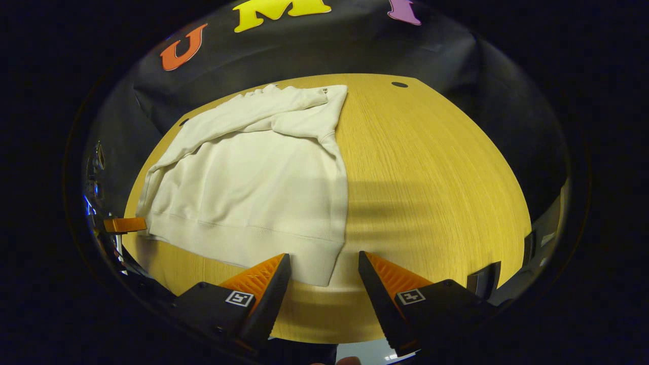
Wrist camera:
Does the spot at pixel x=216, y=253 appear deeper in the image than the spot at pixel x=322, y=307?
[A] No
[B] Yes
B
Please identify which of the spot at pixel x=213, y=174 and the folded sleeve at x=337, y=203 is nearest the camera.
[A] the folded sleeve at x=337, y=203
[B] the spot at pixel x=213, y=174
A
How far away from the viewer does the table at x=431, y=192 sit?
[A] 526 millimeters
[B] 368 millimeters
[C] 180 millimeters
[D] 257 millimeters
C
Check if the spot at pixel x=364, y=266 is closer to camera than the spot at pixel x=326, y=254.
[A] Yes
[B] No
A
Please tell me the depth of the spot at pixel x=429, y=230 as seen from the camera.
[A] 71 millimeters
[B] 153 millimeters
B
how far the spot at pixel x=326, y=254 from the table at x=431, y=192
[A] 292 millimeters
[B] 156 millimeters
B
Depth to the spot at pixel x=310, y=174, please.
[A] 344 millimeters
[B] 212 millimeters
B
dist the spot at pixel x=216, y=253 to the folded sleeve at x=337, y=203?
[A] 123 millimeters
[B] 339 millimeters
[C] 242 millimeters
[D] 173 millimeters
D
